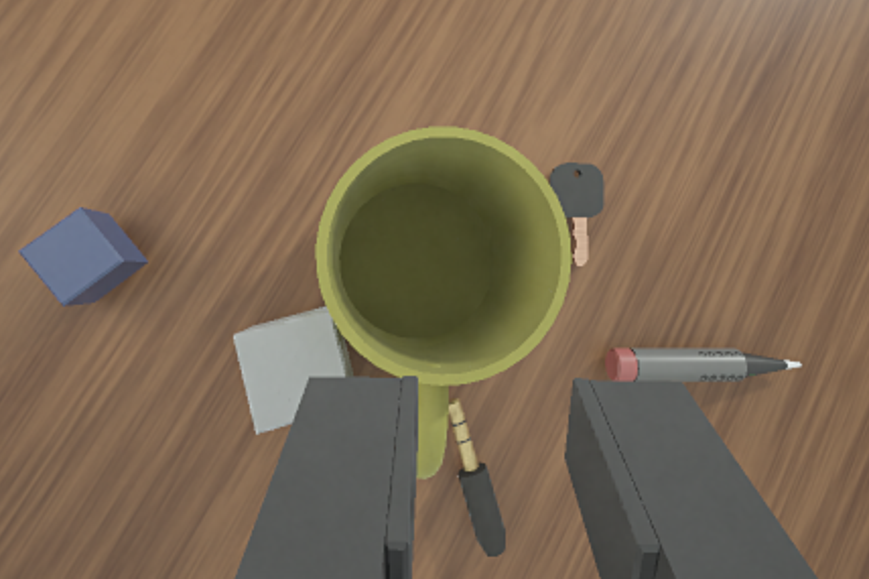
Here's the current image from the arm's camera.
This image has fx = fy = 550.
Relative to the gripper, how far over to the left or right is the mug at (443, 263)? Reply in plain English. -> With respect to the gripper tips, the lateral displacement of the mug at (443, 263) is 0.006 meters to the left.
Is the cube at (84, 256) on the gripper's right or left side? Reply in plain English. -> Relative to the end effector, the cube at (84, 256) falls on the left.
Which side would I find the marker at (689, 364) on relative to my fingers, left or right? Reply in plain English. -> Relative to the gripper, the marker at (689, 364) is on the right.
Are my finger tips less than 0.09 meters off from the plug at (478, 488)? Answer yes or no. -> no
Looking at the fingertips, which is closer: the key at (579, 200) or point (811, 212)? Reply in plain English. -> For the key at (579, 200) versus point (811, 212), the item nearer the tool tip is the key at (579, 200).
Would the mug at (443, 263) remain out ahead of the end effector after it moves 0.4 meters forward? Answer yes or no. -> no
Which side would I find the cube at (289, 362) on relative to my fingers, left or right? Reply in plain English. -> To center on the cube at (289, 362), the arm must translate left.
